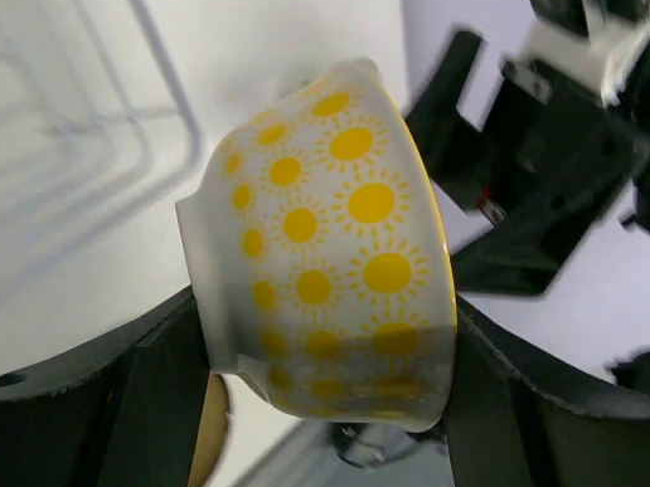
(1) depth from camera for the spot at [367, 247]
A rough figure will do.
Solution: roughly 10 cm
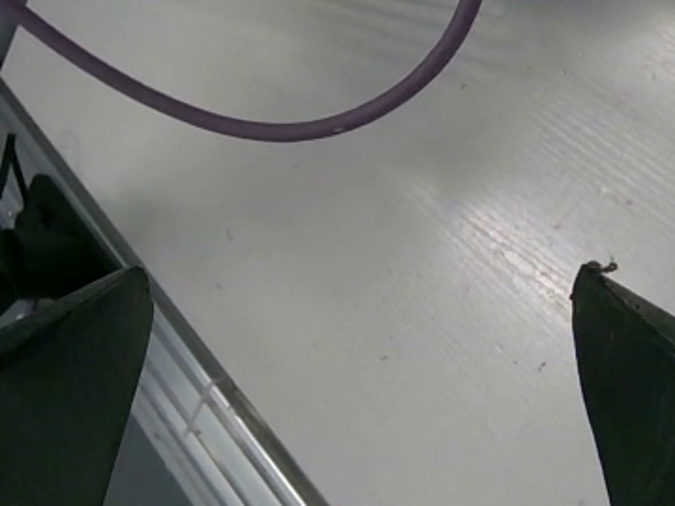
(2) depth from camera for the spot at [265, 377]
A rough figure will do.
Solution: roughly 55 cm
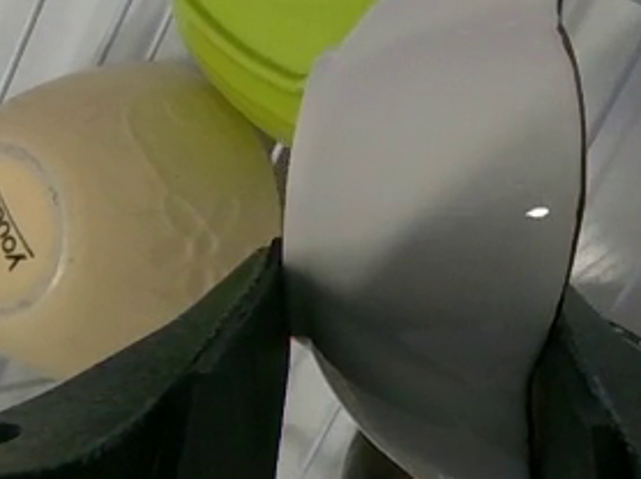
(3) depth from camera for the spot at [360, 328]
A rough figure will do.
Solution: roughly 13 cm
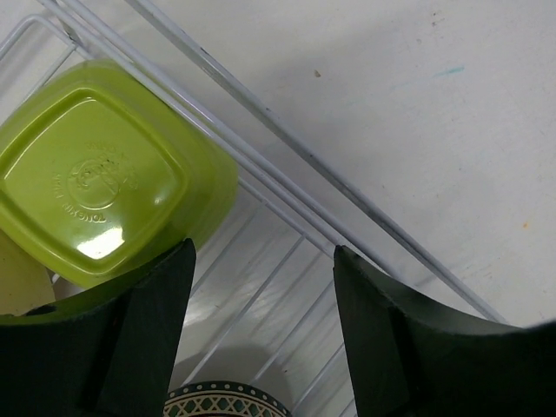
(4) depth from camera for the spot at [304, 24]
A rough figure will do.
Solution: roughly 19 cm
